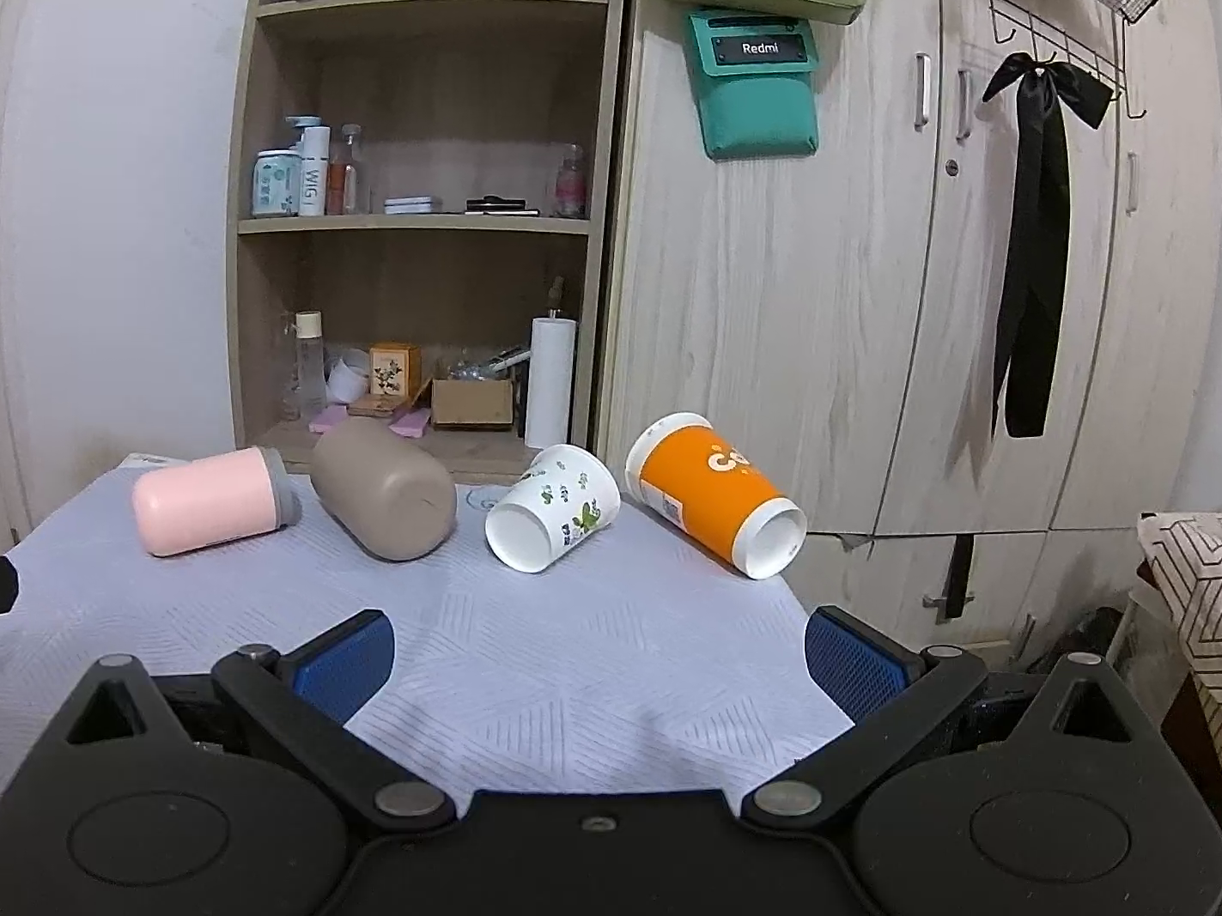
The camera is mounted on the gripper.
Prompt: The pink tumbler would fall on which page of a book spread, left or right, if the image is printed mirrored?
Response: right

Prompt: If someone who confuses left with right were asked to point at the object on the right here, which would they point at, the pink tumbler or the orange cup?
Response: the pink tumbler

